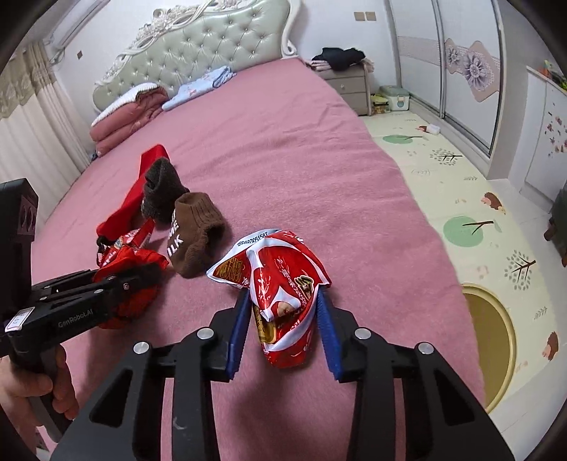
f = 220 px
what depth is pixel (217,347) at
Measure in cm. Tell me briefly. The estimated depth of pixel (217,347) from the camera is 7.2 centimeters.
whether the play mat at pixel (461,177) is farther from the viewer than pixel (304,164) Yes
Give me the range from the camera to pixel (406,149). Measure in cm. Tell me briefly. Pixel (406,149) is at a depth of 102.9 centimeters.
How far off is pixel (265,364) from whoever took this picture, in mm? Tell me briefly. From the viewpoint of this photo, pixel (265,364) is 115 millimeters away.
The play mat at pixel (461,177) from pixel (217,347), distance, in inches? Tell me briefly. The play mat at pixel (461,177) and pixel (217,347) are 49.0 inches apart.
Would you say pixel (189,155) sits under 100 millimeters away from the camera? No
